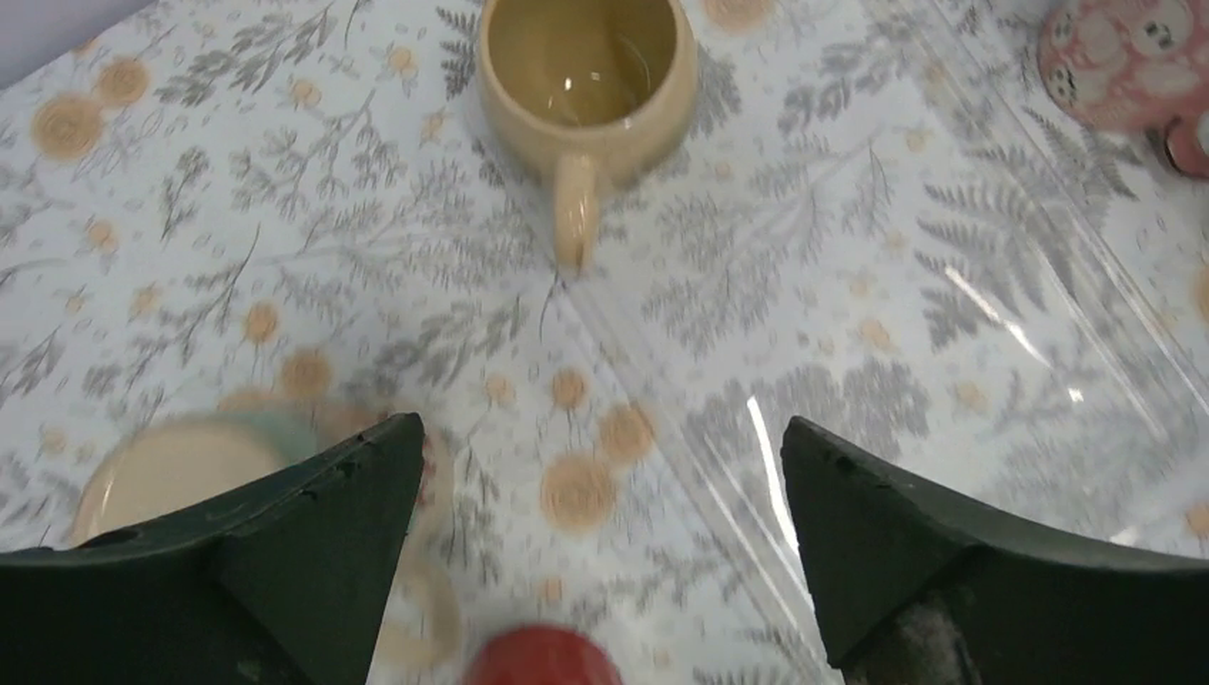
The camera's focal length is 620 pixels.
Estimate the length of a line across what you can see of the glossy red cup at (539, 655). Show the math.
Actual size ≈ 6.3 cm
Edge pixels: (479, 655), (605, 655)
Size in pixels = 605 - 479 = 126 px
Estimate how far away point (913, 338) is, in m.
0.326
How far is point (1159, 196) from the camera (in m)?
0.330
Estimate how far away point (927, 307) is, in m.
0.328
